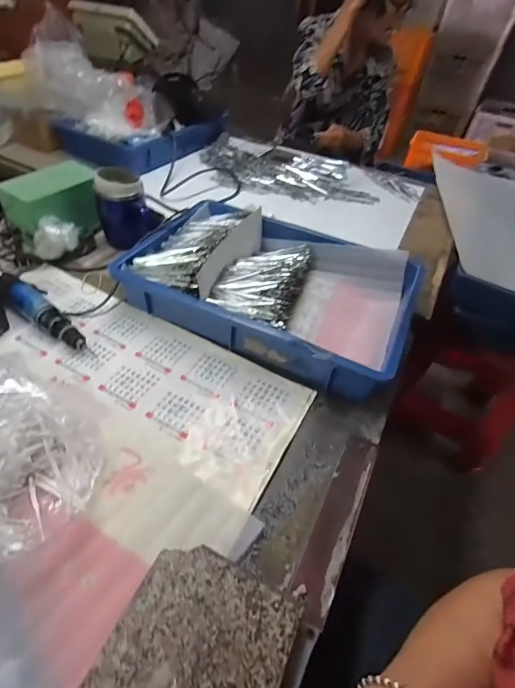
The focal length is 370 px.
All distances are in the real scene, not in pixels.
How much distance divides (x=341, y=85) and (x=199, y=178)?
2.122ft

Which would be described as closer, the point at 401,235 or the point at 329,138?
the point at 401,235

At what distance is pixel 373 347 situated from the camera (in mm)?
556

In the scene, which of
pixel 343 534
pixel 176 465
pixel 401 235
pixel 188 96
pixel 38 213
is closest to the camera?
pixel 343 534

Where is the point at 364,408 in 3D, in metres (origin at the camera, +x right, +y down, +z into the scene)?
(0.142, 0.086, 0.507)

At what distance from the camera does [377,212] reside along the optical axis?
95.3 centimetres

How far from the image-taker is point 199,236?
2.068 feet

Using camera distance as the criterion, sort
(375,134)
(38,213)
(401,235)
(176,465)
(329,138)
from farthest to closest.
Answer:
(375,134), (329,138), (401,235), (38,213), (176,465)

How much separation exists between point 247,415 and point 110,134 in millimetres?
921

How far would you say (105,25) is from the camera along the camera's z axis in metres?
1.200

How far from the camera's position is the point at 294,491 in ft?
1.370

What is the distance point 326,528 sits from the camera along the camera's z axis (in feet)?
1.297

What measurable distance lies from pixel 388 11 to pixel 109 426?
4.199 ft

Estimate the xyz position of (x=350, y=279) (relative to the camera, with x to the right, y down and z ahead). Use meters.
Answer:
(0.169, -0.117, 0.683)

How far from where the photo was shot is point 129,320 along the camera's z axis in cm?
58.6

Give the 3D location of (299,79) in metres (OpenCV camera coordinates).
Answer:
(0.119, -0.758, 1.059)

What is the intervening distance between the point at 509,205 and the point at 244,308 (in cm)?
94.1

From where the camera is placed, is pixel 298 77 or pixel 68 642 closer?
pixel 68 642

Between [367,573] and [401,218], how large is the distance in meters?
0.813

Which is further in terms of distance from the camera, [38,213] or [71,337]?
[38,213]

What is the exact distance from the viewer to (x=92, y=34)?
124.4 centimetres

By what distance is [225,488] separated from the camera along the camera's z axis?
0.410m

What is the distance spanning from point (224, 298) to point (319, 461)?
25.5cm
